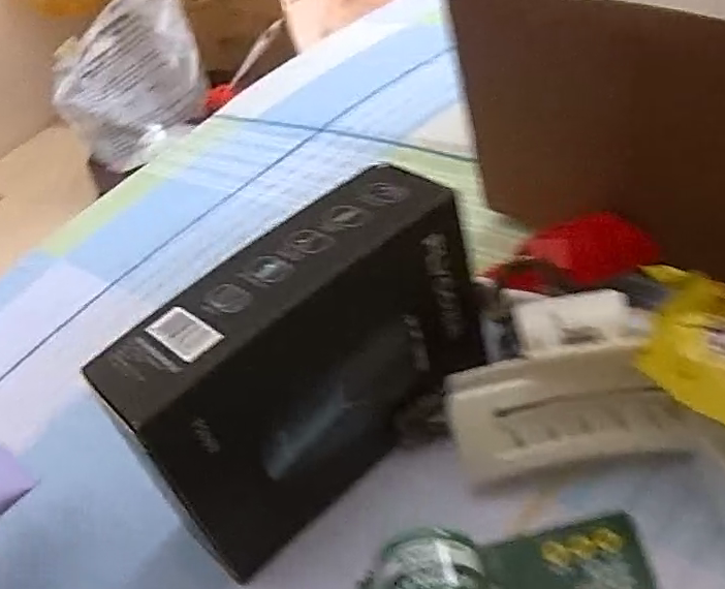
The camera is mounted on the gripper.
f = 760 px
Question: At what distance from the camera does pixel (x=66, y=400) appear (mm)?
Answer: 356 mm

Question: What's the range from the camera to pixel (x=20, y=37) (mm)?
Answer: 1652 mm

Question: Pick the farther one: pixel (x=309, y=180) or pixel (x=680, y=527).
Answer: pixel (x=309, y=180)

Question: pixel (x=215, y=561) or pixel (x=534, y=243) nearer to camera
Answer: pixel (x=215, y=561)

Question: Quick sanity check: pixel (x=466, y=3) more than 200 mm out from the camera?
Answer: yep

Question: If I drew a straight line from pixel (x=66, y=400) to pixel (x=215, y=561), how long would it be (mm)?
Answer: 145 mm

